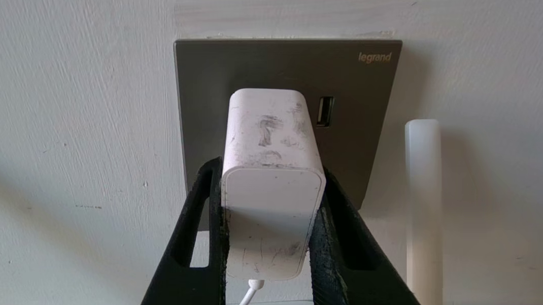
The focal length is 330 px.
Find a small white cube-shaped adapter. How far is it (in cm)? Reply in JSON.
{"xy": [273, 172], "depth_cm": 9.3}
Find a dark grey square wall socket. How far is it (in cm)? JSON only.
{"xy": [339, 71], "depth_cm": 12.8}
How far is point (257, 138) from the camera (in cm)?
10.1
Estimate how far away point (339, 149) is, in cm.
14.5
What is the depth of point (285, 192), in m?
0.097
